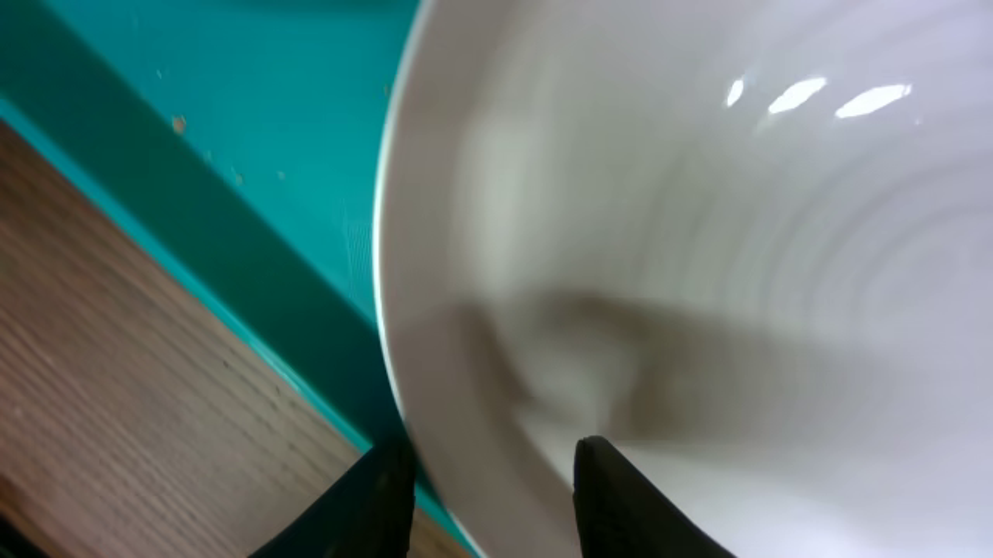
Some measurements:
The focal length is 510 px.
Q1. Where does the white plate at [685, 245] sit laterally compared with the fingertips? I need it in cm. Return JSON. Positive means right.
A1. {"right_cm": 3.6}

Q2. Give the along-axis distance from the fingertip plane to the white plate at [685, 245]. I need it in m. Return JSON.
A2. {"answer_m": 0.016}

